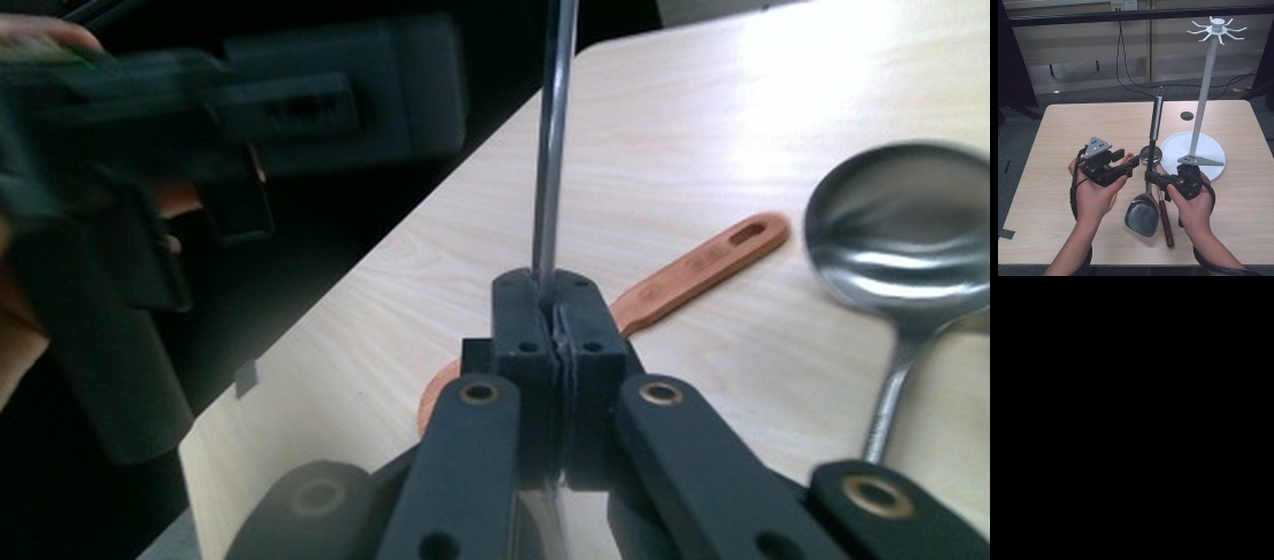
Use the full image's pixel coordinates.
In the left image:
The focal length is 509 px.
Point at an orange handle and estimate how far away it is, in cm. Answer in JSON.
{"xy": [704, 266], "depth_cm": 25.4}
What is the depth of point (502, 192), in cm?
44.2
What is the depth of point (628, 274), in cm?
29.0
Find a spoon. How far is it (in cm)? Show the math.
Pixel: (902, 227)
Endpoints: (896, 143), (896, 400)
Size in the image = 400 - 143 = 257 px
Actual size: about 9.2 cm
Distance = focal length * actual size / size in the image = 509 * 9.2 / 257 = 18.2 cm
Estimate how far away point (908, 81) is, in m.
0.286
